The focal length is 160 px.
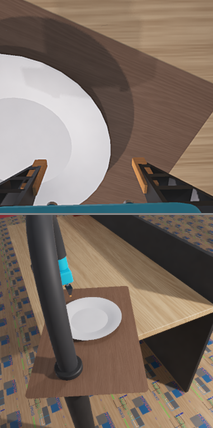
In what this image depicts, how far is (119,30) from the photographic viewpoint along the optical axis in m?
0.185

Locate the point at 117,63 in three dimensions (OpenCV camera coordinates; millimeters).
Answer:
(12, -54, 197)

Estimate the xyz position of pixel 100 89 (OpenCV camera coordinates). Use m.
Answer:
(-0.010, -0.023, 0.206)

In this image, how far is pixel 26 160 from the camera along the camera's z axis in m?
0.227

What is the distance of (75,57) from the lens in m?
0.188

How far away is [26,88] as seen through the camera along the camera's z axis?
185 mm

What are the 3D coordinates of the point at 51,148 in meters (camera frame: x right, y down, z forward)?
(-0.083, 0.062, 0.224)

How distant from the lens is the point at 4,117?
199mm

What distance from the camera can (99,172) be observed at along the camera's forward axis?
231mm

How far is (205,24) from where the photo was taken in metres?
0.195

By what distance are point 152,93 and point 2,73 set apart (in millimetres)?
189

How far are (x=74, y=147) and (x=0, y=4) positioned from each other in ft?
0.647

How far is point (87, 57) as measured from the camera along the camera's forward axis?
190 mm

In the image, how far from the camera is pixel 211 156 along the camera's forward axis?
0.268 m
